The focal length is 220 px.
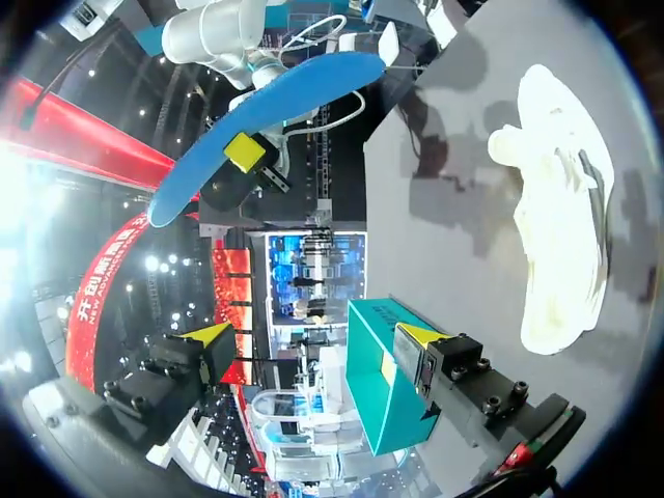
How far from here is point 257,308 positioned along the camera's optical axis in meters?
5.645

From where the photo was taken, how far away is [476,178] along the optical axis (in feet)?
0.959

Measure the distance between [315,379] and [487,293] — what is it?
17.586ft

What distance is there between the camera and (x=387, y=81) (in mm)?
1844

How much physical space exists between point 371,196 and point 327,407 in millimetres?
4858

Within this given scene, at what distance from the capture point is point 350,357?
679 millimetres

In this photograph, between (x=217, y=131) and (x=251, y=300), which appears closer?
(x=217, y=131)

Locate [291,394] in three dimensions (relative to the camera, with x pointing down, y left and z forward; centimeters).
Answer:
(368.7, 84.9, 460.6)

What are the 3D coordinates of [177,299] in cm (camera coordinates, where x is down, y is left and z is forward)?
(133.1, 383.9, 471.1)

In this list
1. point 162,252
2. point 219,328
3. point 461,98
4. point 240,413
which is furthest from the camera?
point 240,413

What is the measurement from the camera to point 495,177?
249 millimetres

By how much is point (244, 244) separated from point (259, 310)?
1.869 meters

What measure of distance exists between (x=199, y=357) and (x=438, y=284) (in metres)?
0.462

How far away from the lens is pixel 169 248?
448.6 centimetres

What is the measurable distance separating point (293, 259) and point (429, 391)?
5.981 meters

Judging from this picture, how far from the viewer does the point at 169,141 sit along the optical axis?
12.087ft

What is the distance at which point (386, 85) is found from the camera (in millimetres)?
1895

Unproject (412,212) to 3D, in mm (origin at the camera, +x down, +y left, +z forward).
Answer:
(-94, -228, 534)

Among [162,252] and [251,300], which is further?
[251,300]

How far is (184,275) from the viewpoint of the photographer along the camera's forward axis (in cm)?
495.9

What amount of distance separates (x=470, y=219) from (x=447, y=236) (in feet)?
0.252

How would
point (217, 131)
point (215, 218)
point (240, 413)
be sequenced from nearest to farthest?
point (217, 131), point (215, 218), point (240, 413)
